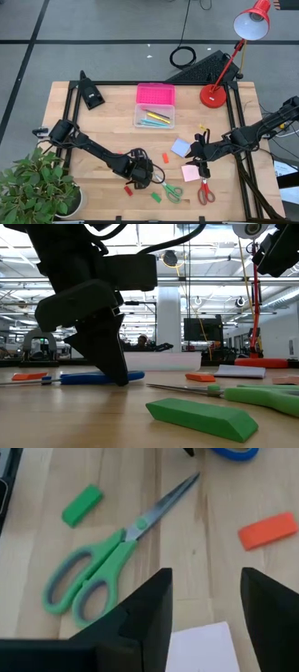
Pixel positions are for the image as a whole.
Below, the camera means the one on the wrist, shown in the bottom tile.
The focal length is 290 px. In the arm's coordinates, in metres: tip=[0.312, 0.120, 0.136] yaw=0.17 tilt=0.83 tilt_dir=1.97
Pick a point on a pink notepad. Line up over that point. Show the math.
Pink notepad: pixel (198, 659)
Spot straight below the gripper: (232, 625)
Offset right in the picture ≈ -0.027 m
Offset up in the picture ≈ -0.025 m
Picture right, in the arm's axes = (cos(yaw), sin(yaw)) = (cos(0.17), sin(0.17)) = (0.986, 0.169)
Picture up, in the arm's axes = (-sin(yaw), cos(yaw)) = (-0.169, 0.986)
Move = offset right × picture right + offset up × picture up = -0.027 × (0.986, 0.169) + (-0.025) × (-0.169, 0.986) = (-0.022, -0.029) m
New position = tip + move = (0.312, 0.120) + (-0.022, -0.029) = (0.290, 0.091) m
Length of the move = √((-0.022)² + (-0.029)²) = 0.036 m
Lined up before the move (within 0.02 m)? 0.036 ≥ 0.02, so no
